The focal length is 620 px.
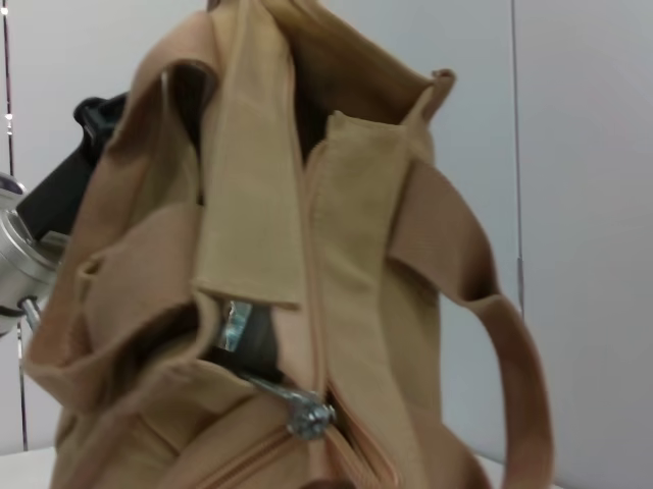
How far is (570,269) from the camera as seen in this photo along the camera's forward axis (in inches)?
24.35

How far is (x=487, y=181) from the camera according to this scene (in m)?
0.683

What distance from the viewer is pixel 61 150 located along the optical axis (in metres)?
0.761

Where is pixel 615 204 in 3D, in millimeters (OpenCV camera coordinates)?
(270, -40, 596)

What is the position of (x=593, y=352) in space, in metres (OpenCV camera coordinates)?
(0.252, 0.104, 0.603)

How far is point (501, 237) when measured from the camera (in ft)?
2.197

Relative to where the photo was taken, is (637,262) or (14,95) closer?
(637,262)

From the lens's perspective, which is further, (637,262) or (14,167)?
(14,167)

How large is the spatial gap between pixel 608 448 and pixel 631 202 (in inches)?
9.18

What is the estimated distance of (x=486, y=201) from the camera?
26.92 inches

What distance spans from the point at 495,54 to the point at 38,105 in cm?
53.4

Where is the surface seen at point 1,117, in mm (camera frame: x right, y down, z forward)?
(-384, -149, 722)

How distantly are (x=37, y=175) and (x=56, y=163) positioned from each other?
0.027m

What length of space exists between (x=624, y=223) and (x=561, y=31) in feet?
0.672

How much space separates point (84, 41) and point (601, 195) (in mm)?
629

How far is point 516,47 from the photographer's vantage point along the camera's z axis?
0.659 m

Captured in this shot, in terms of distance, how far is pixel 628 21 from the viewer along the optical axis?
59.1cm

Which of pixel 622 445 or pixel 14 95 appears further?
pixel 14 95

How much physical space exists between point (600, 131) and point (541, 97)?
0.071m

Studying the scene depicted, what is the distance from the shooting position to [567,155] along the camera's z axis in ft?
2.034

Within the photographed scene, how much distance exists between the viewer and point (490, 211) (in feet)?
2.232
